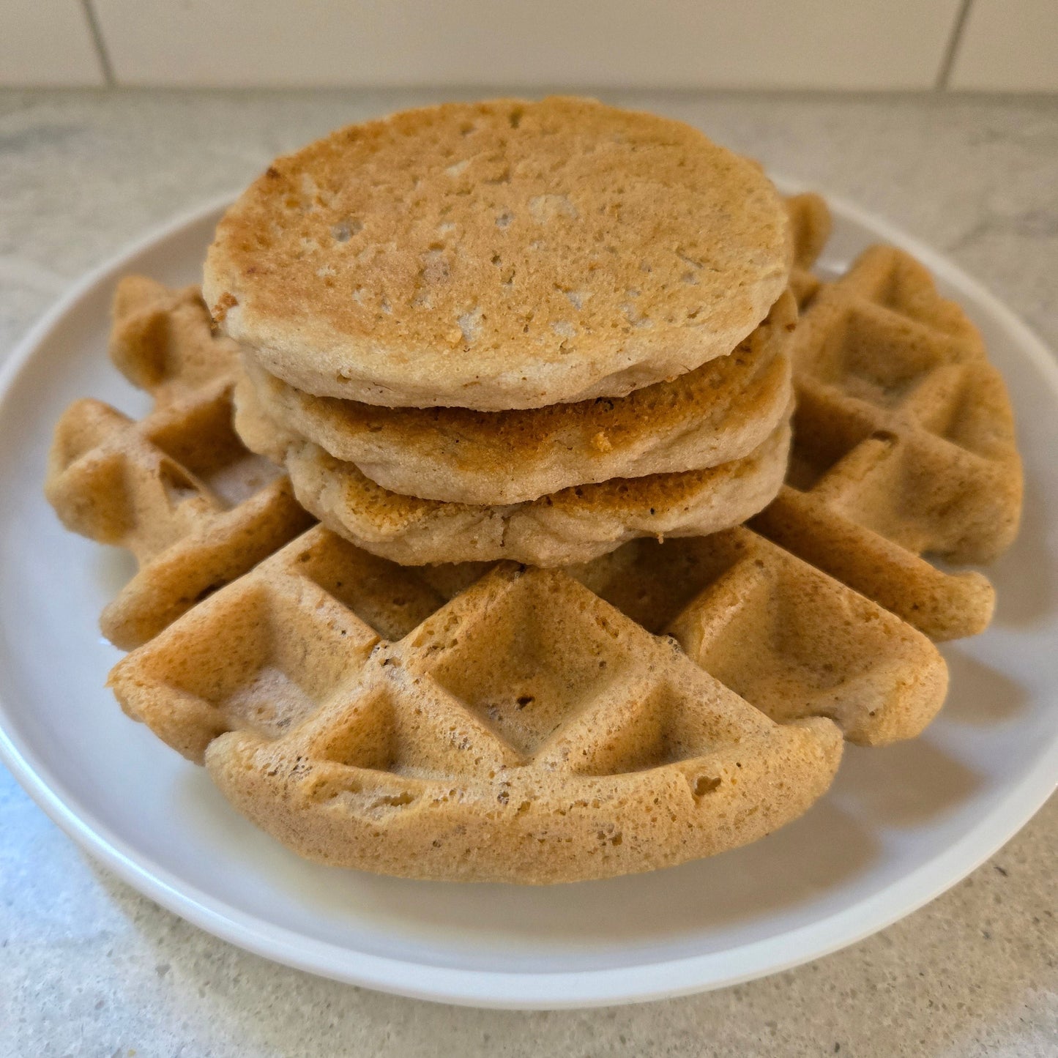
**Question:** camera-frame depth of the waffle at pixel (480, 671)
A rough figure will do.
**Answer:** Looks like 26 centimeters.

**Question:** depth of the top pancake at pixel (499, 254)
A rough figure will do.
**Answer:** Looks like 26 centimeters.

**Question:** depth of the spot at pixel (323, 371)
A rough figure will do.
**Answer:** Looks like 24 centimeters.

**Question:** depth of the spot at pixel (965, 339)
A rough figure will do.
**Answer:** Looks like 31 centimeters.

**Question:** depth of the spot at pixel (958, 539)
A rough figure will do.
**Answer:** Looks like 29 centimeters.

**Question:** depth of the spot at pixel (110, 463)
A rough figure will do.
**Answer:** Looks like 29 centimeters.

